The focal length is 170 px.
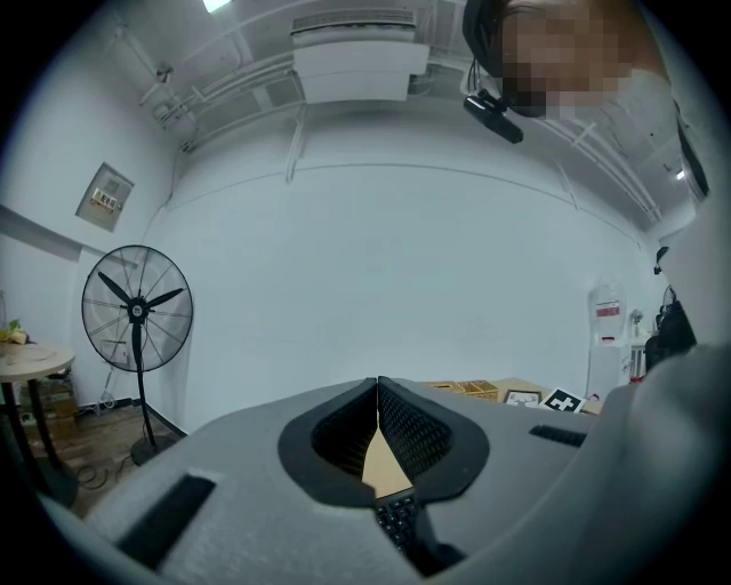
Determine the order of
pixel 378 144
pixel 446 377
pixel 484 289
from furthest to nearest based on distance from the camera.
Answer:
pixel 378 144, pixel 484 289, pixel 446 377

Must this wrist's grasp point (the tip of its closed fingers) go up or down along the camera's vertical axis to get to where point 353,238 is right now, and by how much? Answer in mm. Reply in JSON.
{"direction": "up", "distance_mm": 352}

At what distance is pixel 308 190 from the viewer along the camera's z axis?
1.010 m

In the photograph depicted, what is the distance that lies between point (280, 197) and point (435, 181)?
105.4 centimetres

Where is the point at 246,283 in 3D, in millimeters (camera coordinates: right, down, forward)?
(-747, -48, 902)

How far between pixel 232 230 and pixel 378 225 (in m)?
1.016

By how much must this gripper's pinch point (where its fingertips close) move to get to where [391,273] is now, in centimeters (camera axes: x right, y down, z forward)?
(9.7, -14.8, 77.4)

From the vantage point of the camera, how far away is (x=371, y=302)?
85.7 cm

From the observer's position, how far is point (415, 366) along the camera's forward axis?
0.781 m

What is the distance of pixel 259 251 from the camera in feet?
3.076

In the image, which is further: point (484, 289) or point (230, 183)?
point (230, 183)

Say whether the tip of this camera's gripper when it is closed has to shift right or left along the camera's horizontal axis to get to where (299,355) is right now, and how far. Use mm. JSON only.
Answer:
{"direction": "left", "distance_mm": 370}

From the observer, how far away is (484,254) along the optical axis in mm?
892

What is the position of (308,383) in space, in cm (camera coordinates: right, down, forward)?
(-31.2, 46.2, 78.3)

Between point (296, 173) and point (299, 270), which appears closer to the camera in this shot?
point (299, 270)

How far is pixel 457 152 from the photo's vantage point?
1.074m

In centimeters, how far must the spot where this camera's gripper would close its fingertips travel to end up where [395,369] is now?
75.2

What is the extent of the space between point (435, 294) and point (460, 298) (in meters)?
0.141

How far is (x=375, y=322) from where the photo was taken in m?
0.836

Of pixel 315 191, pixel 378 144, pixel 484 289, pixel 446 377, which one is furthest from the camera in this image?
pixel 378 144

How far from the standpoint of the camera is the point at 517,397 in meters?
0.498

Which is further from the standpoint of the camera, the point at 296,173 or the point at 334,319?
the point at 296,173

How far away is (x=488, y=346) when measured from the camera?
79.0 cm

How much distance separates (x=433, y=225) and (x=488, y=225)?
380 millimetres

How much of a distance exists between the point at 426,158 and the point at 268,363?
1.685m

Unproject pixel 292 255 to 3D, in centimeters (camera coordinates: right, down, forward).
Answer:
(-44.4, -20.9, 92.3)

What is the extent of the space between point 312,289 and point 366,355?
0.436m
